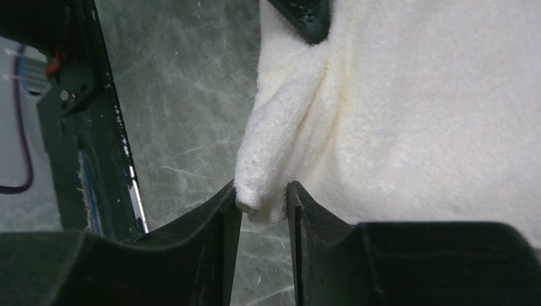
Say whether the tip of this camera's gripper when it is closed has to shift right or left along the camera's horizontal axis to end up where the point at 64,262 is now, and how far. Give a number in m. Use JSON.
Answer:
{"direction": "left", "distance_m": 0.018}

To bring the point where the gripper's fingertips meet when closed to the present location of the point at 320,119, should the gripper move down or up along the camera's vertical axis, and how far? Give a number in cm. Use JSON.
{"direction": "up", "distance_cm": 3.6}

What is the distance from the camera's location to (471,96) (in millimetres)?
129

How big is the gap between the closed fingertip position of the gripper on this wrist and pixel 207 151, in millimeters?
83

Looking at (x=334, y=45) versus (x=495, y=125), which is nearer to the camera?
(x=495, y=125)

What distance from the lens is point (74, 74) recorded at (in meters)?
0.284

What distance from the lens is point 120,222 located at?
0.253 metres

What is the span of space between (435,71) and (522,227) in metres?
0.079

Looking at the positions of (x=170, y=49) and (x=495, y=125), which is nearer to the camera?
(x=495, y=125)

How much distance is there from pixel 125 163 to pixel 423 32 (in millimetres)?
254

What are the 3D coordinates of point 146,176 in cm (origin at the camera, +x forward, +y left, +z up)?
(24.3, 11.4, -2.2)

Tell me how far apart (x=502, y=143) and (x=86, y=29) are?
364 mm

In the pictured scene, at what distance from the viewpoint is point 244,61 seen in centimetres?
20.6

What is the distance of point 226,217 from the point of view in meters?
0.096

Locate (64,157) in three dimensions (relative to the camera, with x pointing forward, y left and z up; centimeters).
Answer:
(29.2, 22.6, -0.6)

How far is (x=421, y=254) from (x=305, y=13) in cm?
15.3

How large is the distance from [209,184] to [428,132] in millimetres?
152

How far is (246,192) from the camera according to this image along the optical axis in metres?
0.126

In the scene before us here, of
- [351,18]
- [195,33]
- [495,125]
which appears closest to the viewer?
[495,125]

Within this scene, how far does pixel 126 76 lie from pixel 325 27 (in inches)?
7.99

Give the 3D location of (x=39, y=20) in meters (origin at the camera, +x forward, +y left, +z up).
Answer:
(0.263, 0.227, 0.127)

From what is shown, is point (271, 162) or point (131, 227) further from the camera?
point (131, 227)

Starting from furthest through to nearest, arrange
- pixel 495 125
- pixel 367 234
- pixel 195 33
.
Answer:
pixel 195 33 > pixel 495 125 > pixel 367 234

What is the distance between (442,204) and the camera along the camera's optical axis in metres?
0.130

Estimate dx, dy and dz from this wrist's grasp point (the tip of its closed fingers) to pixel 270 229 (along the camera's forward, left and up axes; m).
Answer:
(0.038, -0.003, -0.034)

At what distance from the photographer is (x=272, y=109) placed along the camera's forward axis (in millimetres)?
140

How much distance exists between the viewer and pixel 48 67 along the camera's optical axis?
1.003 ft
